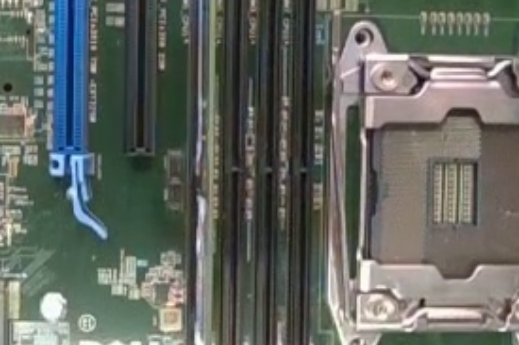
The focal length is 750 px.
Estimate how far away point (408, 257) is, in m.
0.22
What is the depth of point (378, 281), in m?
0.22
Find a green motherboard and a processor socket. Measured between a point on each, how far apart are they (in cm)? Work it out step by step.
Green motherboard: pixel (63, 321), depth ≈ 22.5 cm
Processor socket: pixel (457, 227), depth ≈ 22.5 cm
Gap across the image ≈ 12.3 cm
Depth gap = 22.5 − 22.5 = 0.0 cm
Straight-line distance = √(gap across the image² + depth gap²) = √(12.3² + 0.0²) = 12.3 cm
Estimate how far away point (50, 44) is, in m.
0.22
